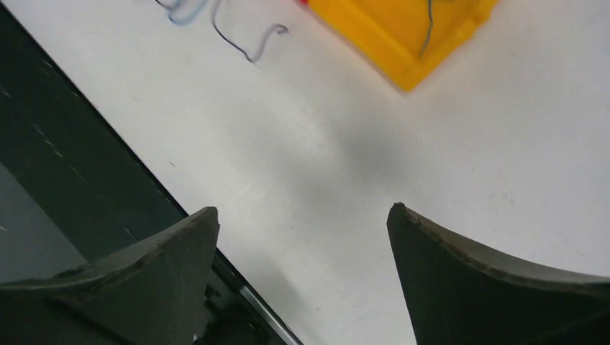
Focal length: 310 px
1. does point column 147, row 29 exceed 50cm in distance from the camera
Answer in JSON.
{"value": false}
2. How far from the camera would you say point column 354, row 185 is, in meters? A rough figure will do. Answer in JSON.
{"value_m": 0.32}
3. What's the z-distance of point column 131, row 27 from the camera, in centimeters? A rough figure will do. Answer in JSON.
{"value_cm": 34}
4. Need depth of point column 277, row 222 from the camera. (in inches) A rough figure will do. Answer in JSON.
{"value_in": 13}
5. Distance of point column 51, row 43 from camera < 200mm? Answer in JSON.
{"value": false}
